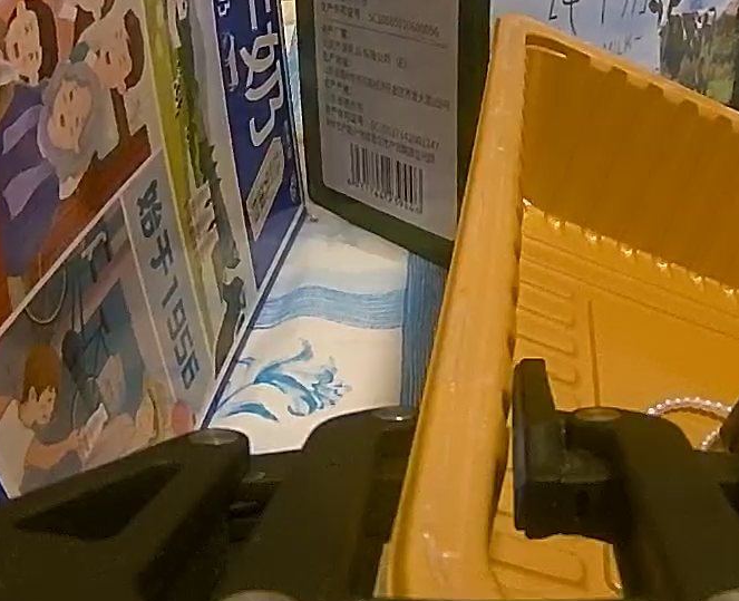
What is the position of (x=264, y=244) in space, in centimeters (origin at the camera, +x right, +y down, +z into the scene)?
(-4.9, -2.5, 38.4)

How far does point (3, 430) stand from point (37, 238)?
0.159 feet

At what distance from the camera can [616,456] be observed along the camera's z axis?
0.098 meters

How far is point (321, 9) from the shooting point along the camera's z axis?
39.1 cm

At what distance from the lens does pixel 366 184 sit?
16.65 inches

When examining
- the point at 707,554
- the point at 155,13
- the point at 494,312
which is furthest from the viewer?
the point at 155,13

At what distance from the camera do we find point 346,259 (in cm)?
41.0

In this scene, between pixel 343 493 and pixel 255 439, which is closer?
pixel 343 493

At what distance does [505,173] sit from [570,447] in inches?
3.97

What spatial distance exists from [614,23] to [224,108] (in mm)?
200

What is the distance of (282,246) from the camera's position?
0.415 meters

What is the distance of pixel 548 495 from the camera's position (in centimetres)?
10.2

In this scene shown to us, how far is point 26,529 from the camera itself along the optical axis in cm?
7.2

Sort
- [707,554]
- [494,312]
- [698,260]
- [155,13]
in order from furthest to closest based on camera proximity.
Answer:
1. [698,260]
2. [155,13]
3. [494,312]
4. [707,554]

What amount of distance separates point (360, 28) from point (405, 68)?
0.108ft

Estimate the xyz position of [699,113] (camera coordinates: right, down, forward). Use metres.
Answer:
(0.132, -0.074, 0.309)

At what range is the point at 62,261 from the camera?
0.211 m

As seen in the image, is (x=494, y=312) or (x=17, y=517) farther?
(x=494, y=312)

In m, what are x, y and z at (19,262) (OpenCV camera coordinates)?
(-0.086, -0.007, 0.191)

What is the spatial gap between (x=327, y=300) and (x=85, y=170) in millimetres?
173

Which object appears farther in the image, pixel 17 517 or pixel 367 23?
pixel 367 23

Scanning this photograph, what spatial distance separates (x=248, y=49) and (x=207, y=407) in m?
0.153

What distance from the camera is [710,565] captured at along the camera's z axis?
6.5 centimetres
